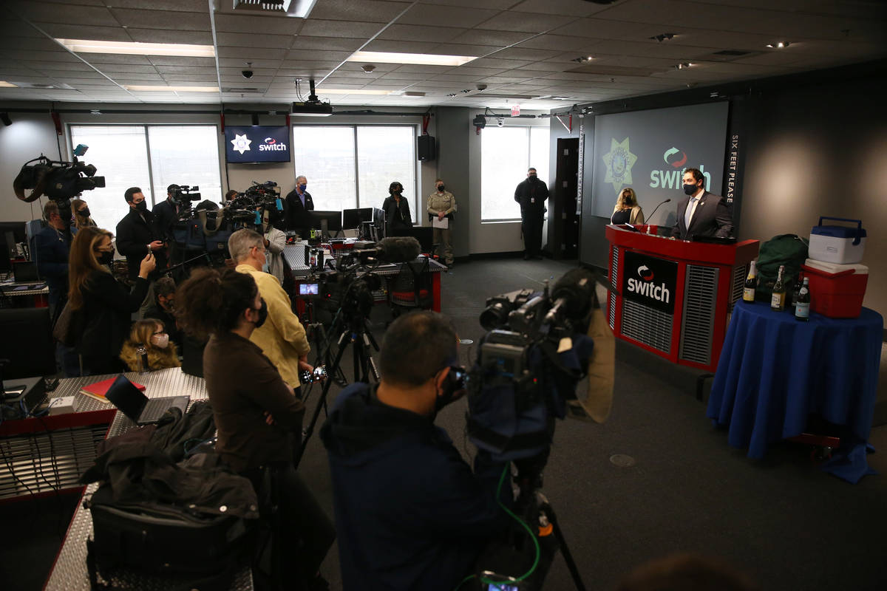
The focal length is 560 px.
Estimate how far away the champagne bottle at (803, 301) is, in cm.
322.3
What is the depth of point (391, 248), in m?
3.24
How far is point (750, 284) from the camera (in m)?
3.59
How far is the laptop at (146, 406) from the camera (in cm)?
247.3
